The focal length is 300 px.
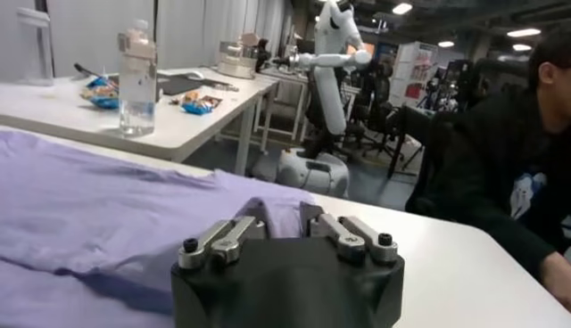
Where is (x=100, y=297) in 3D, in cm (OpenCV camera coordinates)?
(-15.9, 11.0, 24.7)

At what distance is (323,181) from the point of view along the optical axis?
214.2 cm

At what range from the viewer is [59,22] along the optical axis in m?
1.769

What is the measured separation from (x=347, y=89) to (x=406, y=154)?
3.780 feet

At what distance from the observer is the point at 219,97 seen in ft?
4.026

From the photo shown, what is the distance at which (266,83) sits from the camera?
2.140 meters

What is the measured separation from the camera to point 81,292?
0.247m

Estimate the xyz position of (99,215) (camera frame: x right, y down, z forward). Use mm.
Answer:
(-225, 57, 349)

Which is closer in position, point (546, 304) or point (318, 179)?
point (546, 304)

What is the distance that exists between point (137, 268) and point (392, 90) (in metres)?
5.267

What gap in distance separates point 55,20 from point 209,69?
0.929 m

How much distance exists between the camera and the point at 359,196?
2549mm

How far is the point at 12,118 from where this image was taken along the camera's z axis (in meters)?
0.584

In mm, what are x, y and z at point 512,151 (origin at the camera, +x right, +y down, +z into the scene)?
(562, -39, 736)

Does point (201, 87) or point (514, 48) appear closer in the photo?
point (201, 87)

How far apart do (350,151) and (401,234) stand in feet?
10.886

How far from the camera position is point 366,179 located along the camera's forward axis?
2.976 metres

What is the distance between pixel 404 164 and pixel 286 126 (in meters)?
1.650

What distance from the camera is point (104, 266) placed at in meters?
0.276

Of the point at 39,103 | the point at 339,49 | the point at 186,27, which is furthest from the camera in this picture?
the point at 186,27

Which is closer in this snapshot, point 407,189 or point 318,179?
point 318,179

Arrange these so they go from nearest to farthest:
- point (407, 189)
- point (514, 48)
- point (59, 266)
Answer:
1. point (59, 266)
2. point (407, 189)
3. point (514, 48)

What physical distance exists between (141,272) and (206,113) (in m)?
0.707
